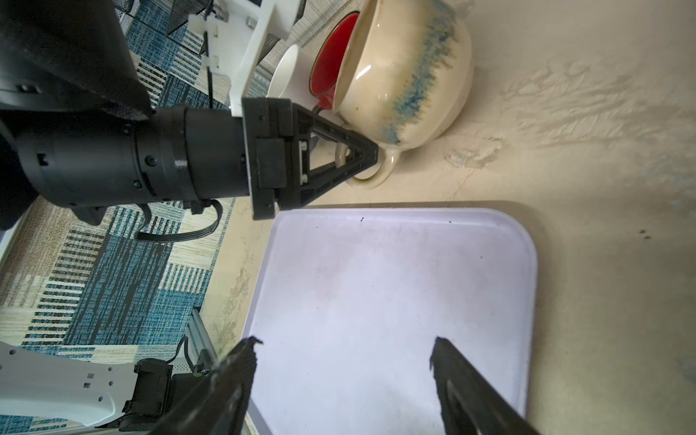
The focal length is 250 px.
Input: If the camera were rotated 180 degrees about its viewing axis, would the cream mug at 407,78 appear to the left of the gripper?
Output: Yes.
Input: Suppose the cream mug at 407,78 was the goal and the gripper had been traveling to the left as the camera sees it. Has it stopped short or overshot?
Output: Overshot.
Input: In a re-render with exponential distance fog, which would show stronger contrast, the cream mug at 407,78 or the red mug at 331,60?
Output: The cream mug.
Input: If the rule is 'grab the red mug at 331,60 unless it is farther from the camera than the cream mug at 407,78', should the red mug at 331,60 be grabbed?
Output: No.
